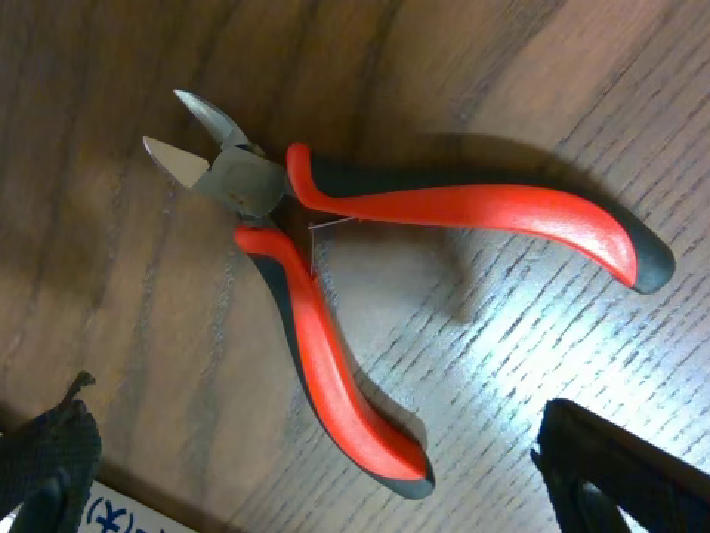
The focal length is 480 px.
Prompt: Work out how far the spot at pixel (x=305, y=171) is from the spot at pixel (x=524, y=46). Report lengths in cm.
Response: 4.9 cm

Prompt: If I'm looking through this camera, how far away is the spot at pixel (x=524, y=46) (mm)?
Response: 96 mm

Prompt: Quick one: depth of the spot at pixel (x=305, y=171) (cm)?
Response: 9.1 cm

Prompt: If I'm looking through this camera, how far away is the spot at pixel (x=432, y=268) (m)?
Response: 0.112 m

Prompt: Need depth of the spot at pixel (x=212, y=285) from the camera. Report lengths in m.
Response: 0.111 m

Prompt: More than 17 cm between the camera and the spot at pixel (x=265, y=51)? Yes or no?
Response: No

